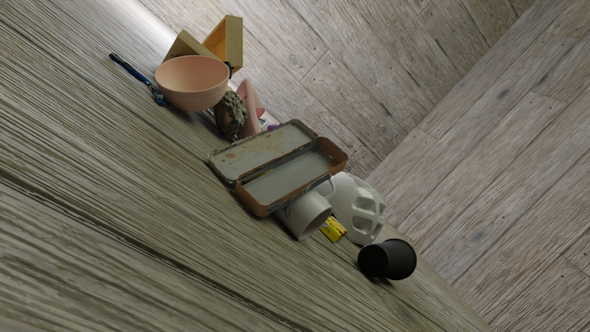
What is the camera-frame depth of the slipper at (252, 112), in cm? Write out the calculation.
Edges: (247, 77), (248, 136)
Actual size across the line of sight ≈ 14.6 cm
Apparent size = √((248 - 247)² + (136 - 77)²) = 59 px
Focal length ≈ 420 px
Distance = focal length × actual size / apparent size = 420 × 14.6 / 59 = 103.9 cm
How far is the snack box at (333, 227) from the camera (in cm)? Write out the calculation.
Edges: (325, 221), (342, 238)
Actual size across the line of sight ≈ 5.8 cm
Apparent size = √((342 - 325)² + (238 - 221)²) = 24 px
Distance = focal length × actual size / apparent size = 420 × 5.8 / 24 = 101.5 cm
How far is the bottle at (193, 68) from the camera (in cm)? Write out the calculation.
Edges: (158, 67), (232, 73)
Actual size across the line of sight ≈ 16.7 cm
Apparent size = √((232 - 158)² + (73 - 67)²) = 74 px
Distance = focal length × actual size / apparent size = 420 × 16.7 / 74 = 94.8 cm
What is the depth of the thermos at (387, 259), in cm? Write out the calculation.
Edges: (357, 259), (416, 259)
Actual size across the line of sight ≈ 14.2 cm
Apparent size = 416 - 357 = 59 px
Distance = focal length × actual size / apparent size = 420 × 14.2 / 59 = 101.1 cm
